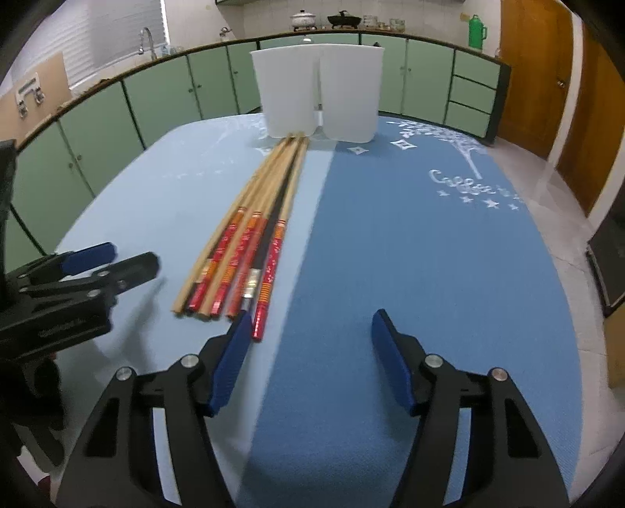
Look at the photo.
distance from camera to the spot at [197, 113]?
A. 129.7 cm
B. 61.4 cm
A
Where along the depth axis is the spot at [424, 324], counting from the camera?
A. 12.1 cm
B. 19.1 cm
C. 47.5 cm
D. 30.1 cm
A
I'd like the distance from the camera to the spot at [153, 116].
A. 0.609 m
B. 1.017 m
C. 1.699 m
B
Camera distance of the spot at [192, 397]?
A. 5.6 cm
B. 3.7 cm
A
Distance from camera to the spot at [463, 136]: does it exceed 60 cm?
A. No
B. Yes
A
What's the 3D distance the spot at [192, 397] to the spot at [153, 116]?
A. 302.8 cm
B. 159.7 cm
B
